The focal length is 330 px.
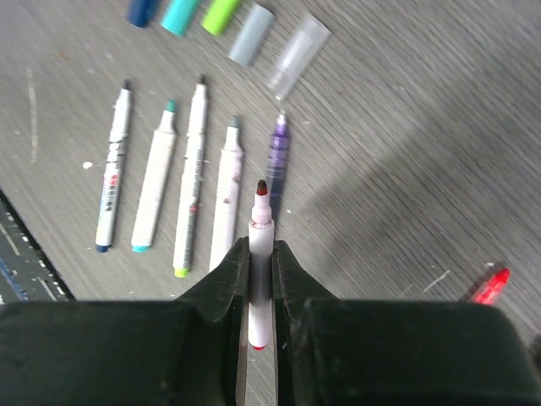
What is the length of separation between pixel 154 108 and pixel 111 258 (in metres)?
0.131

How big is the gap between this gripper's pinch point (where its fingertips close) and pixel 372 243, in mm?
66

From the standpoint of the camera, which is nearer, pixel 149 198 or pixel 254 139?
pixel 254 139

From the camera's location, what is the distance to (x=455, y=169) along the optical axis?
0.154m

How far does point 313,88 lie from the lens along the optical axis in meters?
0.175

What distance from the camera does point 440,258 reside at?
16.4 centimetres

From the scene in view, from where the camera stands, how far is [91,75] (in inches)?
9.50

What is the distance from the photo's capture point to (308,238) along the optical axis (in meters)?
0.193

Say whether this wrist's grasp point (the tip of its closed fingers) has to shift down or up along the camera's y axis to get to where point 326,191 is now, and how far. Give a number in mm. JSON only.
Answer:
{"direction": "up", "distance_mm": 26}

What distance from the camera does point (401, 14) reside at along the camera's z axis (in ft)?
0.494

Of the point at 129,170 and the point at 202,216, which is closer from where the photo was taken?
the point at 202,216

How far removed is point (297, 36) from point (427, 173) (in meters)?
0.093

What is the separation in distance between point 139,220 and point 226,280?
6.45 inches

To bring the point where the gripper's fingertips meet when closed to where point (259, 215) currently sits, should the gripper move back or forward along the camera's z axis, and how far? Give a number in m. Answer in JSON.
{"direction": "back", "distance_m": 0.027}

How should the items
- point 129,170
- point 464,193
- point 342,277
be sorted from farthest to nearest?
point 129,170
point 342,277
point 464,193

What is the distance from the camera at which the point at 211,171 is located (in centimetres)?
21.3

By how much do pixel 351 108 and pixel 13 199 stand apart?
0.330 m

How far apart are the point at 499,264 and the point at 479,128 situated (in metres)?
0.064

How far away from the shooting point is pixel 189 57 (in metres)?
0.203

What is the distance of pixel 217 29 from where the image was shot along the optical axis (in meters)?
0.183

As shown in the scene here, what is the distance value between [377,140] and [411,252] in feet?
0.196

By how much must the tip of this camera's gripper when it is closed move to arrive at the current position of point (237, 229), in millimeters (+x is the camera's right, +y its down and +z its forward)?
(-16, -3, 64)

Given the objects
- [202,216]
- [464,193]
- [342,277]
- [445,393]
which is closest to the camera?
[445,393]

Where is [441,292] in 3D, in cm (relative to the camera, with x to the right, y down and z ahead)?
(8.9, 4.3, 16.7)

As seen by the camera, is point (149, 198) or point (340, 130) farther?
point (149, 198)

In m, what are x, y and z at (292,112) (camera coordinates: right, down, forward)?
(0.014, -0.052, 0.182)

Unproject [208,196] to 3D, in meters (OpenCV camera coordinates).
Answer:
(-0.038, -0.007, 0.218)
